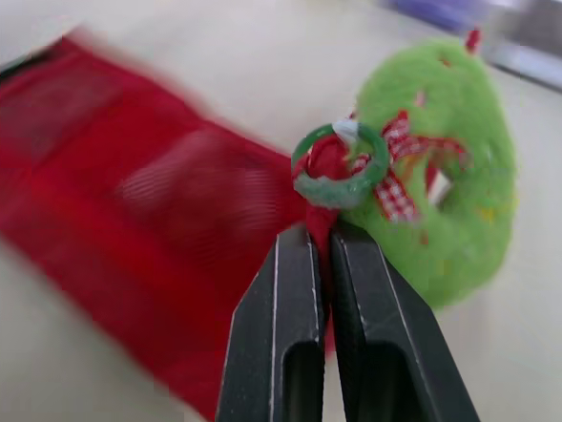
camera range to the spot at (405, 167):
10 cm
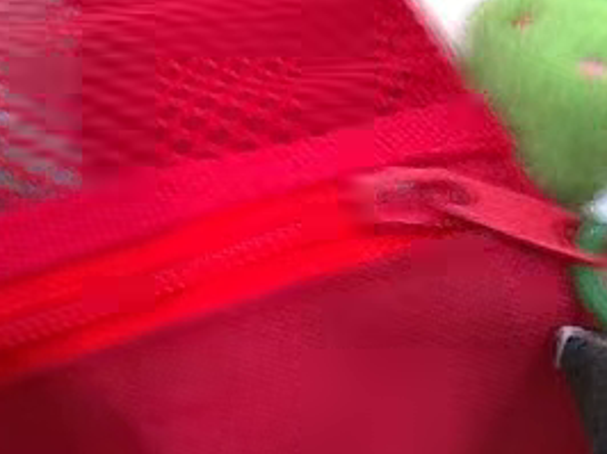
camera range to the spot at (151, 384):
10 cm
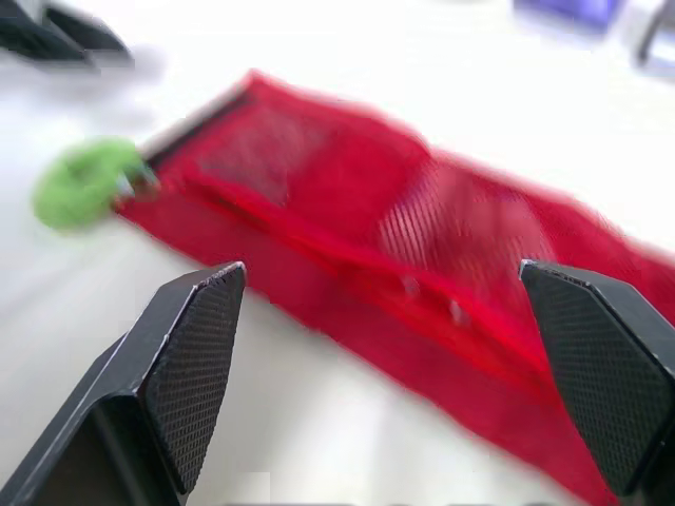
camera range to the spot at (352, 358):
22 cm
